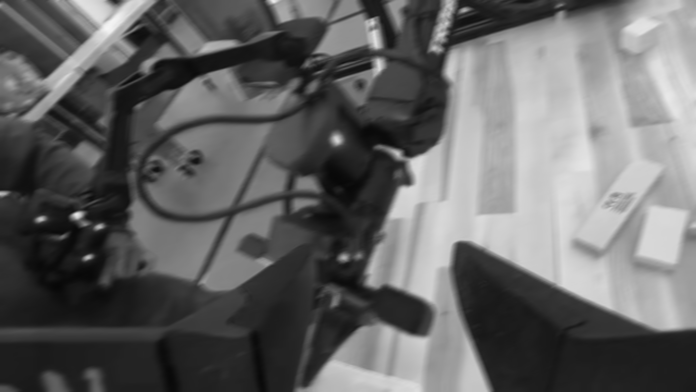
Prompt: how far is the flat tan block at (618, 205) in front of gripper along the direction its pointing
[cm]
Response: 25 cm

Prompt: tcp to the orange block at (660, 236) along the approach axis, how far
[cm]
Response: 21 cm

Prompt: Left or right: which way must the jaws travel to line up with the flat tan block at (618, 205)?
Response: Right

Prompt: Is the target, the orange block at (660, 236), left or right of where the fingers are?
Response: Right

